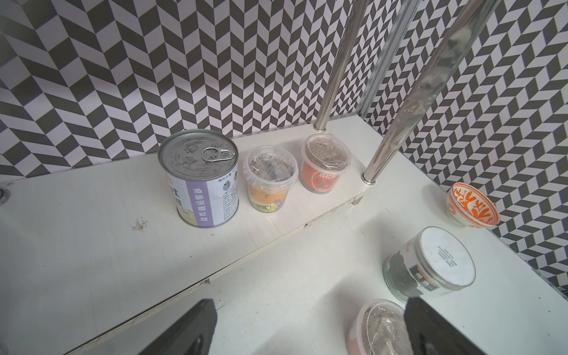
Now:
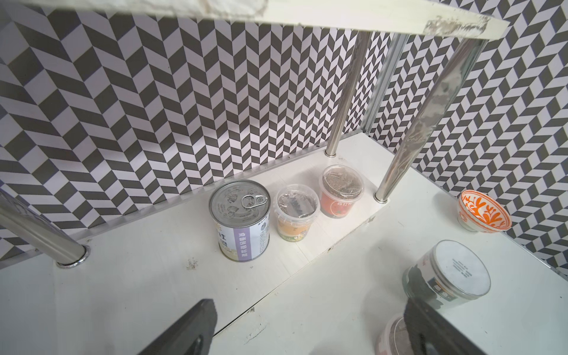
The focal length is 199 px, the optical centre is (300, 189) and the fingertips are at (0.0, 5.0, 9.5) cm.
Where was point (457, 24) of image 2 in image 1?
out of view
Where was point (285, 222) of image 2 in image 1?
[255, 185]
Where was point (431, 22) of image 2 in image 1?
out of view
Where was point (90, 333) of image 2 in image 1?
out of view
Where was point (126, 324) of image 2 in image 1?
[44, 287]
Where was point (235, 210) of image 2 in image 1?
[192, 161]
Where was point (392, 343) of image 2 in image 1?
[364, 331]
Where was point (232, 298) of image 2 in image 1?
[184, 266]
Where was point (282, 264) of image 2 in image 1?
[249, 235]
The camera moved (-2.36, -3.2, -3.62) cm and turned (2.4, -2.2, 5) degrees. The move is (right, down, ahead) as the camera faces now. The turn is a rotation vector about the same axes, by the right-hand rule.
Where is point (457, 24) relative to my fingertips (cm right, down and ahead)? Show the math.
Match in image 1: out of view, so can't triangulate
Estimated depth ≈ 14.8 cm
Right of the camera ≈ 11.6 cm
Down from the camera ≈ -11.6 cm
Offset = (right, down, depth) - fingertips = (11.6, -11.6, 14.8) - (0.0, 5.0, 9.5) = (11.6, -16.6, 5.3) cm
Between the fingers? no
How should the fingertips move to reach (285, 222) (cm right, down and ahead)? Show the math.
Match in image 1: (255, 185)
Lens distortion: small, but non-square pixels can throw off triangulation
Estimated depth ≈ 27.4 cm
Right of the camera ≈ -2.1 cm
Down from the camera ≈ 4.2 cm
Offset = (right, down, depth) - fingertips = (-2.1, 4.2, 27.4) - (0.0, 5.0, 9.5) = (-2.1, -0.8, 17.9) cm
Between the fingers? no
